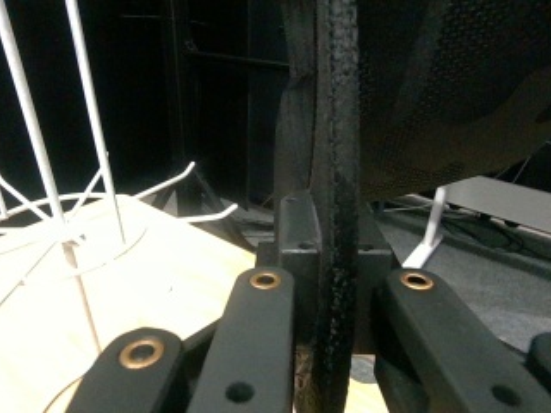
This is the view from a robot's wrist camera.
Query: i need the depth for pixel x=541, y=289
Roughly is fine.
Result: 58 in.
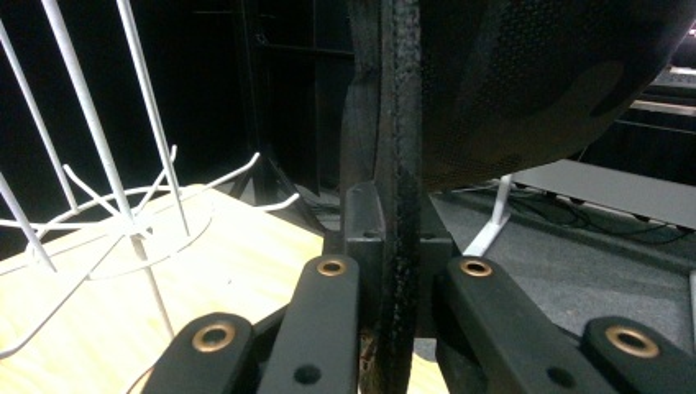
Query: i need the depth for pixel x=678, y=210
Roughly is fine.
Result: 53 in.
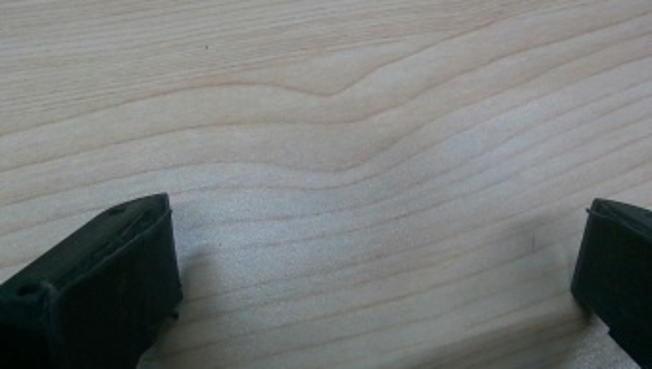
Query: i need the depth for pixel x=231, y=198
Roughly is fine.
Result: 5 in.
